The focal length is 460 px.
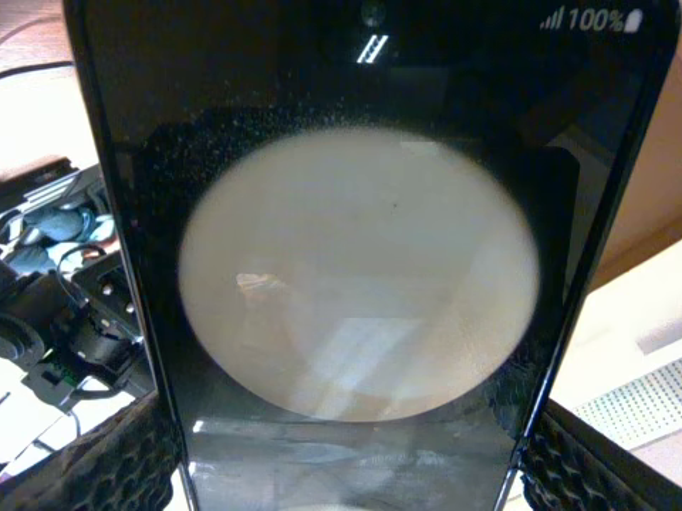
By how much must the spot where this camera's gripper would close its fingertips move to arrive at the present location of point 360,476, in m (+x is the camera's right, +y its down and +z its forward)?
(0.002, 0.013, 0.003)

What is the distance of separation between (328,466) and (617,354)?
267.9cm

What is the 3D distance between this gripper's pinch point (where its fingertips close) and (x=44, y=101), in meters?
0.464

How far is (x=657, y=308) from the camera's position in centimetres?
217.0

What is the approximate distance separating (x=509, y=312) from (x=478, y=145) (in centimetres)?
2.9

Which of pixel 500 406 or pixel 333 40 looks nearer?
pixel 333 40

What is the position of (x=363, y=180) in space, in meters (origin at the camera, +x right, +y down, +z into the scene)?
(0.003, -0.011, 0.067)

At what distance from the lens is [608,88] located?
0.059m

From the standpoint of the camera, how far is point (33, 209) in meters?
0.571

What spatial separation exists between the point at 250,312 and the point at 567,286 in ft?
0.170

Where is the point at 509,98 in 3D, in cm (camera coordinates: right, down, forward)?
(2.2, -2.1, 6.1)

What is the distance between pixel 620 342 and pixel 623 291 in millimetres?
329

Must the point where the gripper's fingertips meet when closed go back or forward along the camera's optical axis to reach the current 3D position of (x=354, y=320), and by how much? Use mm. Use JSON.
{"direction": "back", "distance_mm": 18}

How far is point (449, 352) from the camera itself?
8.0cm

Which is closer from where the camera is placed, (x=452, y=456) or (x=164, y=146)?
(x=164, y=146)

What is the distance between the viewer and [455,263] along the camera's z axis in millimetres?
72

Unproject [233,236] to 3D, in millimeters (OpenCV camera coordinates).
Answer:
(-16, -3, 71)

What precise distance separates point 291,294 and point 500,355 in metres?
0.038

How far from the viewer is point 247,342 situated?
8.0cm

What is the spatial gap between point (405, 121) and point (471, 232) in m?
0.020

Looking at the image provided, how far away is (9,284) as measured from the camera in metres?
0.463

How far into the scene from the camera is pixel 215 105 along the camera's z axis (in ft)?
0.207

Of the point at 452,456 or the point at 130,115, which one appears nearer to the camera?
the point at 130,115

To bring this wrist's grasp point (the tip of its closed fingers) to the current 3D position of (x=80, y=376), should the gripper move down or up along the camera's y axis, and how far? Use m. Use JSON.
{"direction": "down", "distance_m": 0.082}

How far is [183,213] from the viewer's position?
70mm
